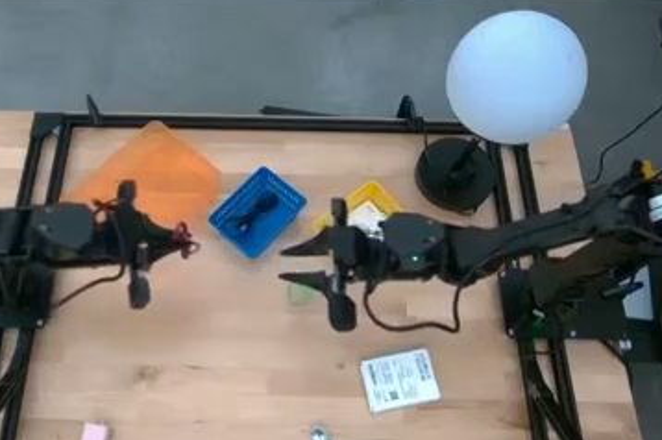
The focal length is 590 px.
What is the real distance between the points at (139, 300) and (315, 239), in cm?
26.2
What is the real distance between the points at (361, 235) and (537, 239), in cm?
21.8
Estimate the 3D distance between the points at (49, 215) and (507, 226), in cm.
58.1
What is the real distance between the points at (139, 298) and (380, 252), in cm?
33.4
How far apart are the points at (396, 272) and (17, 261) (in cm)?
50.3
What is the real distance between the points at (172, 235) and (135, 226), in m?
0.095
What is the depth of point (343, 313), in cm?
79.0
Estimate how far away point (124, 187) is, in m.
0.845
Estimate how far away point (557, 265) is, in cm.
89.8
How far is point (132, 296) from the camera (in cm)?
79.7
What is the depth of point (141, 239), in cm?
77.6
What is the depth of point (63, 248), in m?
0.727
